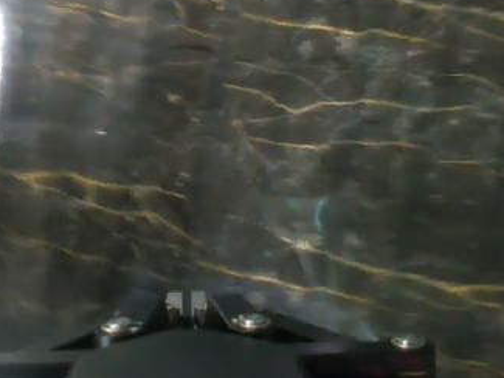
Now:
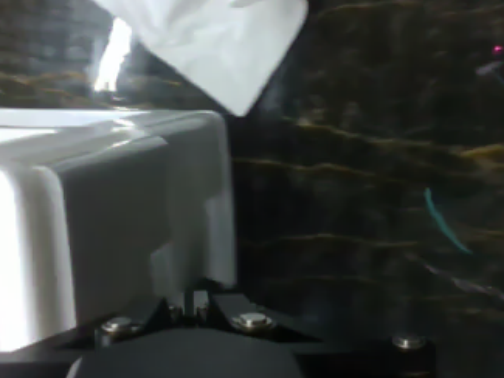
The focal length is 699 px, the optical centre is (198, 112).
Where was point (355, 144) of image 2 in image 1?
out of view
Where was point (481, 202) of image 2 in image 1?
[32, 217]
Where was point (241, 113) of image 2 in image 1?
out of view
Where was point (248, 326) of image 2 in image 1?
on the gripper
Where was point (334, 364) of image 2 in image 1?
on the gripper
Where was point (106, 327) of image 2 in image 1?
on the gripper
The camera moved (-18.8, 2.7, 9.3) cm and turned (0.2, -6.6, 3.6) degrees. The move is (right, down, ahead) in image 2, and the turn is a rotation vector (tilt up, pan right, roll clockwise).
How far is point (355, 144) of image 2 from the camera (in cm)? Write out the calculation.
Same point in image 1: out of view, so can't triangulate
Estimated depth ≈ 36.6 cm
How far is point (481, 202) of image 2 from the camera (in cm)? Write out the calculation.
Same point in image 1: (32, 217)
Lens distortion: small
Corrected for the turn = (32, 217) rotated by (-0.2, 6.6, -3.6) degrees = (122, 225)
Parallax in x = 122 - 481 = -359 px
Pixels from centre = 122 - 198 = -76 px
Depth = (focal length * move right - pixels from centre * move ahead) / parallax = (699 * (-18.8) - (-76) * 9.3) / (-359) = (-13141.2 - (-706.8)) / (-359) = -12434.4 / (-359) = 34.6 cm
